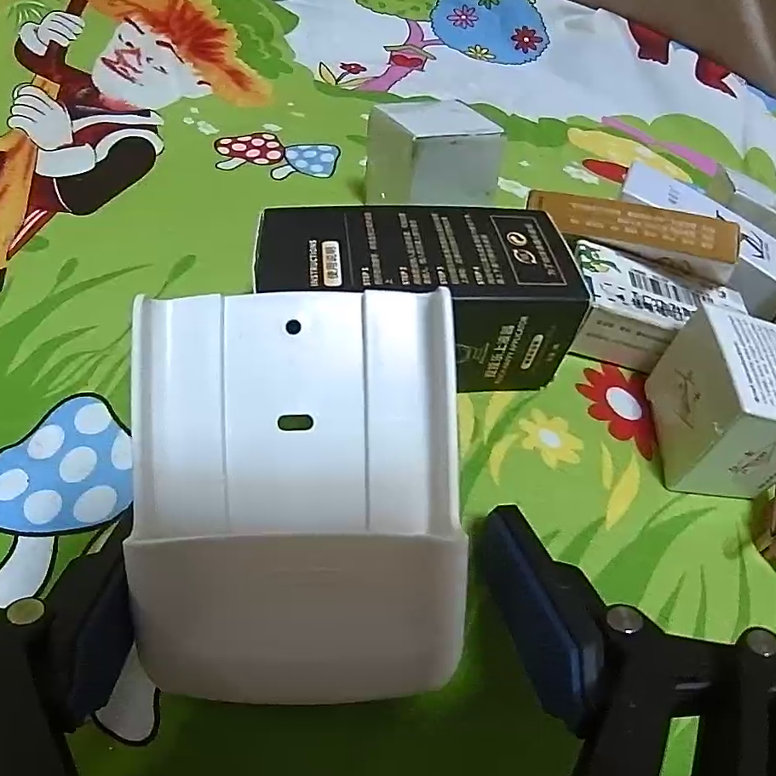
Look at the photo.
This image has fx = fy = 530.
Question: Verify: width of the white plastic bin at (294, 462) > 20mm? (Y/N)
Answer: Y.

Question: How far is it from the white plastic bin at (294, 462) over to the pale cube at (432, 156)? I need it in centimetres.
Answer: ~12.2cm.

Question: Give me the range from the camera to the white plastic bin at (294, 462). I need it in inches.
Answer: ~3.5in.

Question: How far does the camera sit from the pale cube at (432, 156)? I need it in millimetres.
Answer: ~163mm.

